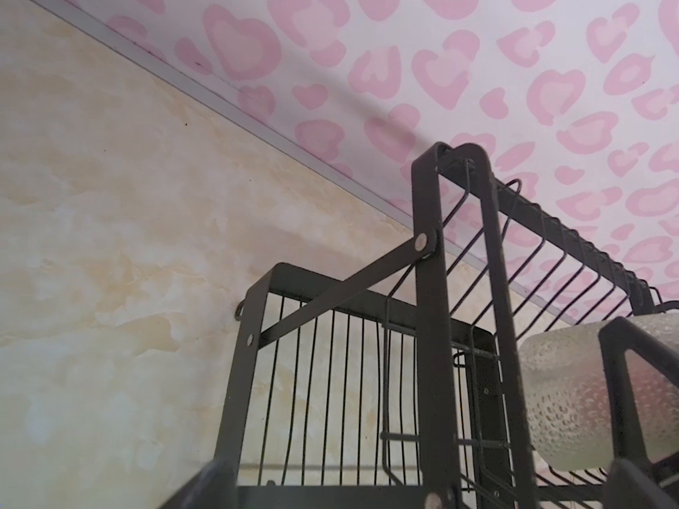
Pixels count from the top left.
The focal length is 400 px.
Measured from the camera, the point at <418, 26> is 370 mm away.
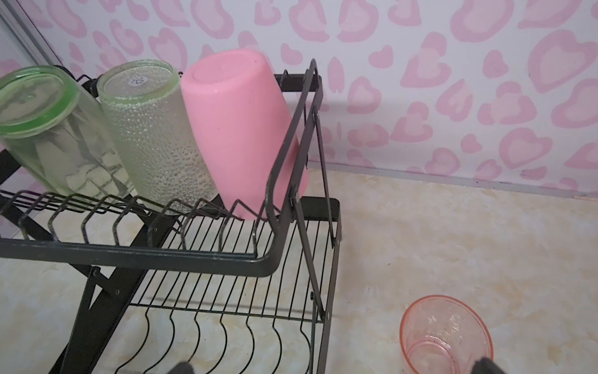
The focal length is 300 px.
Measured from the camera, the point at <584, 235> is 393 mm away.
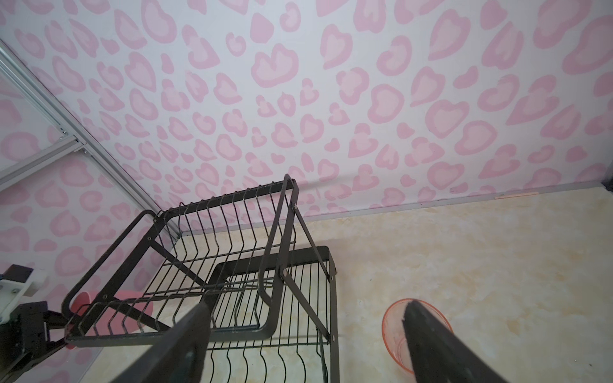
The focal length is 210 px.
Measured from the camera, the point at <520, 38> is 332 mm away.
